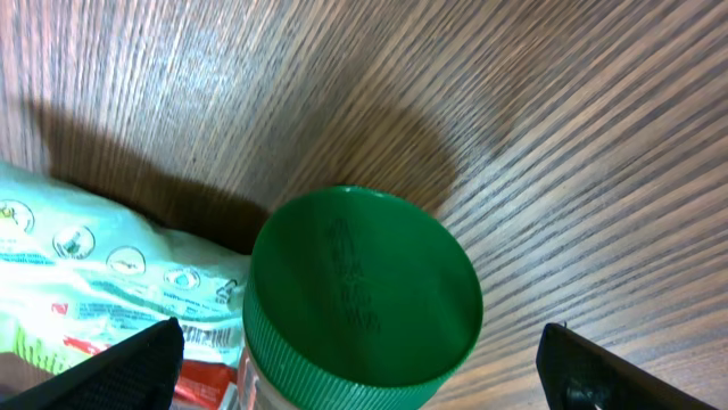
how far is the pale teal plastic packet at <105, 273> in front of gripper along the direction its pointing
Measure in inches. 1.4 in.
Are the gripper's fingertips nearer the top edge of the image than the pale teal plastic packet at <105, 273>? No.
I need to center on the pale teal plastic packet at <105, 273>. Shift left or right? Looks like left.
